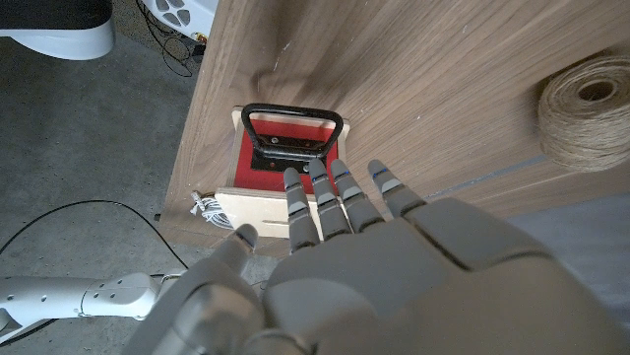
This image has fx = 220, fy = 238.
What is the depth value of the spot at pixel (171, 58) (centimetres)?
It's roughly 109.1 centimetres from the lens.
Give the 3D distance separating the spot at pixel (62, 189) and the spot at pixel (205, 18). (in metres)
That's roughly 0.719 metres.
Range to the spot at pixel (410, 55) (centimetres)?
Approximately 20.5 centimetres.
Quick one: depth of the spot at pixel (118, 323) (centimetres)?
Close to 72.0 centimetres.
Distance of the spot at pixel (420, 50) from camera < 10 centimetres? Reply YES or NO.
NO
